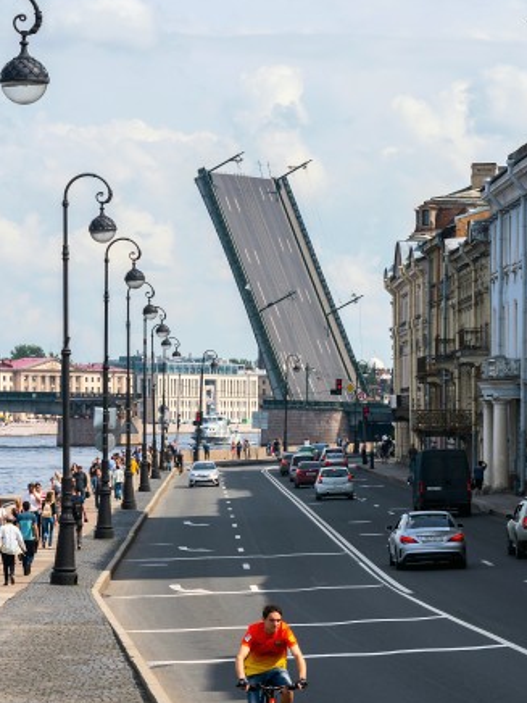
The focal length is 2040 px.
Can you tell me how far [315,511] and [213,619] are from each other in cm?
3930

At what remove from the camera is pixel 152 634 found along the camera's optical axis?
30.7 m

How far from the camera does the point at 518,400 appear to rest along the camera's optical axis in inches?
3112

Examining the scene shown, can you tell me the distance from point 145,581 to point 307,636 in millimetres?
13217

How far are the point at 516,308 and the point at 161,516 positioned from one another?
676 inches

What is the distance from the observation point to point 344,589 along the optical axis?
38998mm

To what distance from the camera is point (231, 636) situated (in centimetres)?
3017

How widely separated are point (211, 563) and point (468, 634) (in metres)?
19.4

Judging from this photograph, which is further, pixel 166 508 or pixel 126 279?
pixel 166 508

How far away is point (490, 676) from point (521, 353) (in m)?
55.3

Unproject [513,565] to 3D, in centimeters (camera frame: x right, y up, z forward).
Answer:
(548, -468, 4478)

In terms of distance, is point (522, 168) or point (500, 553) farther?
point (522, 168)

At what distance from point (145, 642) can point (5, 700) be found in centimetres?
864

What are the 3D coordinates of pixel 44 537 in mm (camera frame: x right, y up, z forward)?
(-6197, -5264, 57947)

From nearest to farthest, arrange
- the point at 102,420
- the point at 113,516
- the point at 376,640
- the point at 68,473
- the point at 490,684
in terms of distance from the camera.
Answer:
the point at 490,684 → the point at 376,640 → the point at 68,473 → the point at 102,420 → the point at 113,516

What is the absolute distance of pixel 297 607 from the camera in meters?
35.0

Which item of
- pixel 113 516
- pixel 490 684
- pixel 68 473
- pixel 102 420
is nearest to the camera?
pixel 490 684

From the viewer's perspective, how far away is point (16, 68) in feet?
68.3

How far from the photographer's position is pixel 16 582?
136 ft

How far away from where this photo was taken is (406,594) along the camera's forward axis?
37.2m

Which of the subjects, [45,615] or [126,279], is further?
[126,279]

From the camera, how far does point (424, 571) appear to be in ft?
143

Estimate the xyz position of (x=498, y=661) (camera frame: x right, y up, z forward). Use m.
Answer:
(2.87, -3.78, 24.91)
